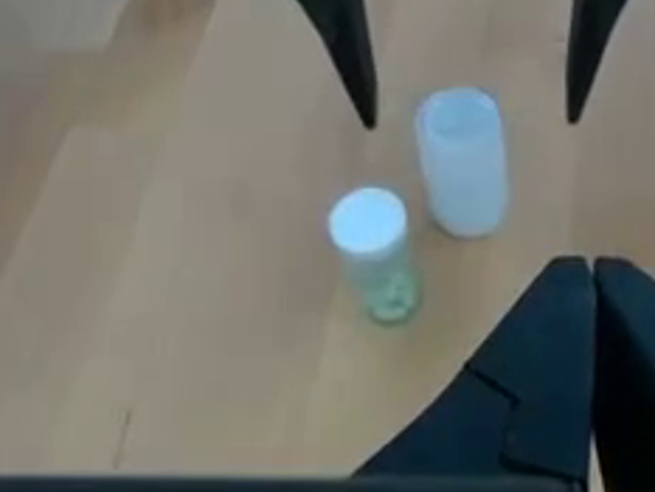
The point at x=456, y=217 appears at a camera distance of 36.6 cm.
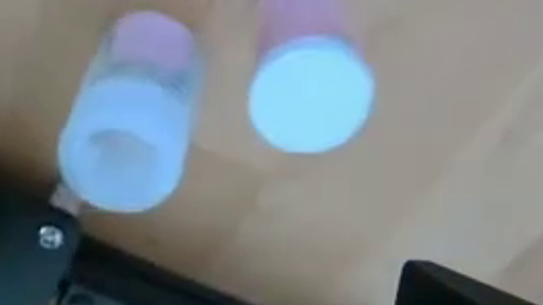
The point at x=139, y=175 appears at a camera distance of 16.0 cm.
